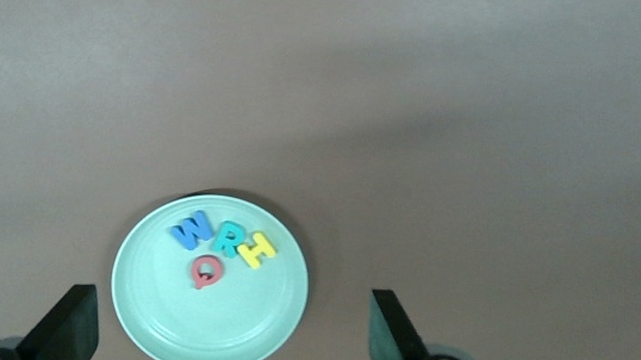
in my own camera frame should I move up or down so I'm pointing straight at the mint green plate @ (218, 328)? down
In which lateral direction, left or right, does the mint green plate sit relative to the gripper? left
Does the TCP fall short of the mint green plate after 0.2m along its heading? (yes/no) Yes.
